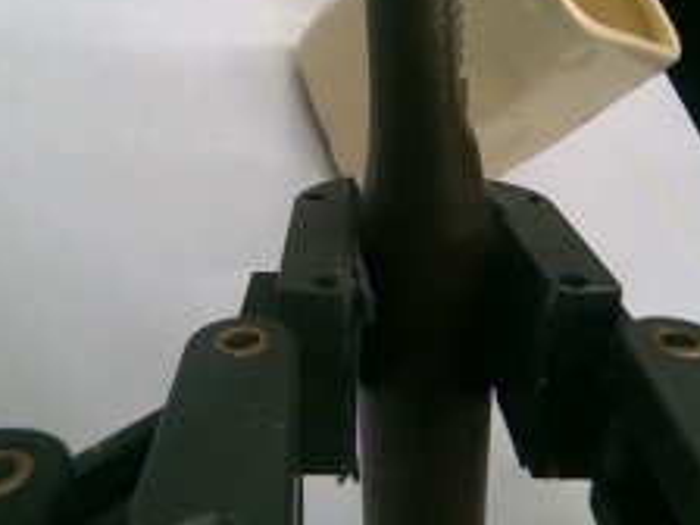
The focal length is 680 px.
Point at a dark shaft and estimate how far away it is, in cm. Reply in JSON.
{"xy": [423, 167], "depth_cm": 8.6}
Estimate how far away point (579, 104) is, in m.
0.230
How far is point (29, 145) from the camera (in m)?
0.193
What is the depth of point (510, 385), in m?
0.086
